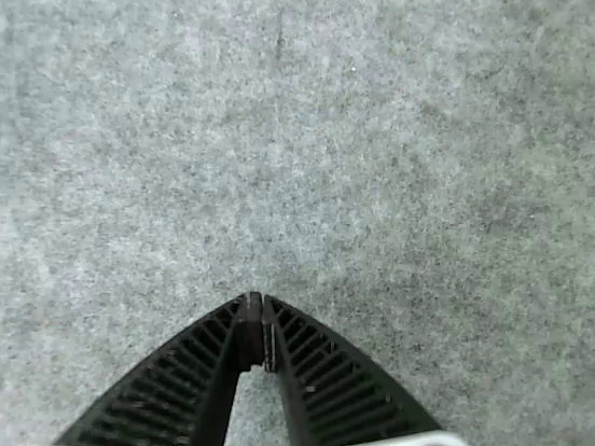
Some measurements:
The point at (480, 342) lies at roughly 0.132 meters from the camera.
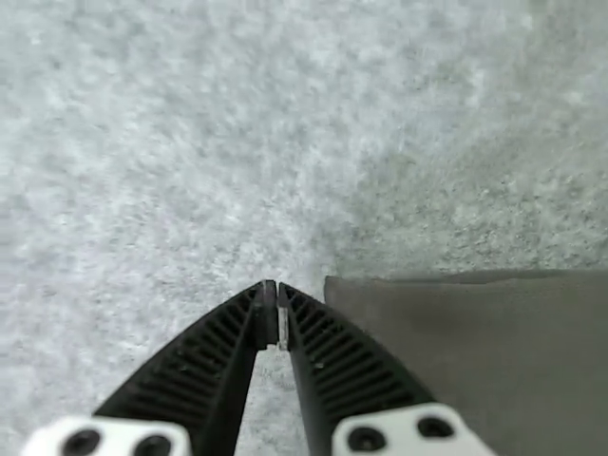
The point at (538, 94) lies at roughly 0.135 meters from the camera.
